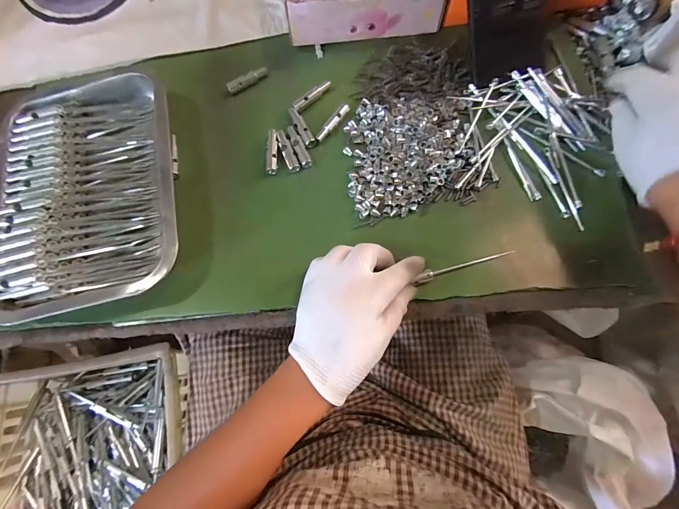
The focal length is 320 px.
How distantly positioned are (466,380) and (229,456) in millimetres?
285

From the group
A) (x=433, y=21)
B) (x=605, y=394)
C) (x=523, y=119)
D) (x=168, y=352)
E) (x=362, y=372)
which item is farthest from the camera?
(x=168, y=352)

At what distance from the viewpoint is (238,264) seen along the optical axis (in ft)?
1.11

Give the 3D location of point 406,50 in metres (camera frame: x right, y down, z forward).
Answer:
(0.077, -0.235, 0.372)

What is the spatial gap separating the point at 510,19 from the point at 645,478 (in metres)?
0.73

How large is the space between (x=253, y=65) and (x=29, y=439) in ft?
2.60

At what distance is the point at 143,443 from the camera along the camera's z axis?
617mm

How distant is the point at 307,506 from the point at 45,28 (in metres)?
0.62

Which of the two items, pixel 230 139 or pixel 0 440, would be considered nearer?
pixel 230 139

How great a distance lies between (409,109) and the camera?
13.71 inches

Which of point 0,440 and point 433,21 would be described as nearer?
point 433,21

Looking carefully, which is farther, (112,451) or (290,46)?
(112,451)

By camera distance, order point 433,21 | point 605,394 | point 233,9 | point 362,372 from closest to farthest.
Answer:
point 362,372 → point 433,21 → point 233,9 → point 605,394

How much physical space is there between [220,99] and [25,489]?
0.77 metres

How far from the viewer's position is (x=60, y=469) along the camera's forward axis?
23.52 inches

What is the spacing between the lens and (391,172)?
1.090 feet

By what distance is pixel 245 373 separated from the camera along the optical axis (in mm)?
406

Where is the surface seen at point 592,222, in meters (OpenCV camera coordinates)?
(0.239, -0.030, 0.305)

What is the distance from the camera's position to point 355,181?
33.4 centimetres

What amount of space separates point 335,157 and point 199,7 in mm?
293

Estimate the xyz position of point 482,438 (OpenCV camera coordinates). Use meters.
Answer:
(0.166, 0.215, 0.376)

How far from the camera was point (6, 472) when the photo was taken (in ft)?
1.90

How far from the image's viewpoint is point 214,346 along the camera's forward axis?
41.3 centimetres
